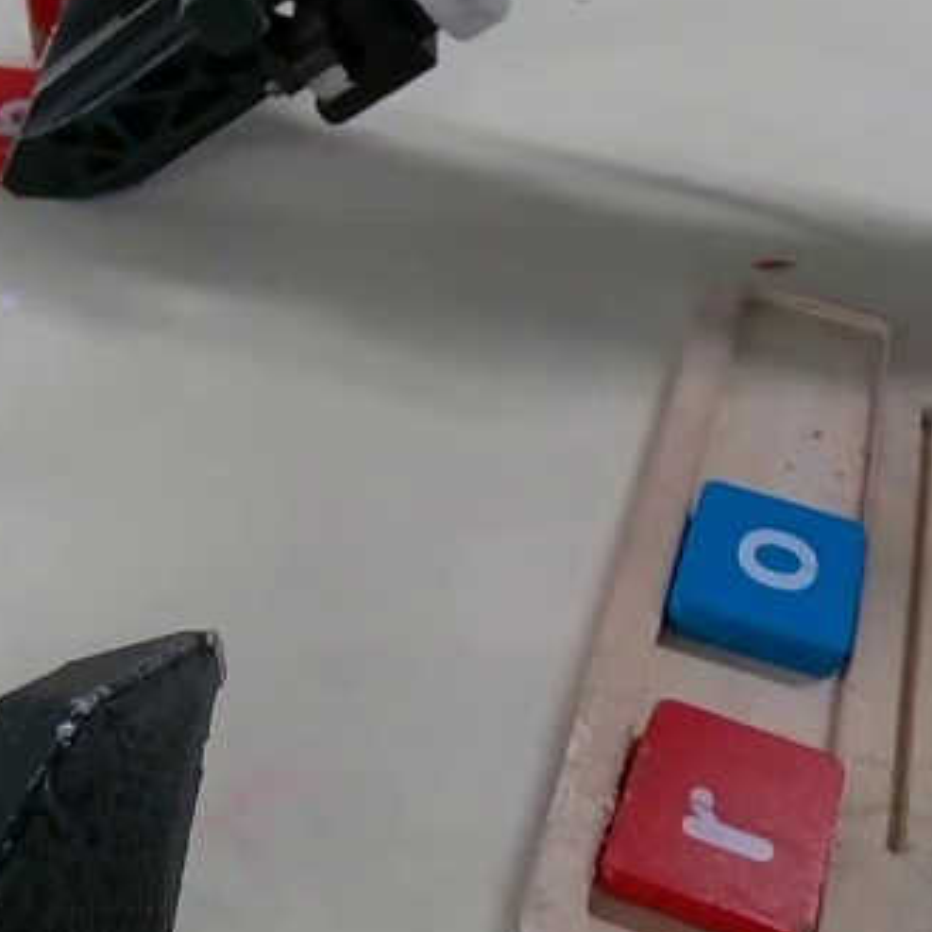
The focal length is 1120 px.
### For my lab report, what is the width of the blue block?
Something like 32 mm.

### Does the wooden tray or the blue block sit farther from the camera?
The more distant is the wooden tray.

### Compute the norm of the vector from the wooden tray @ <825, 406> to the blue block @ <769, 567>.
Roughly 57 mm in a straight line.

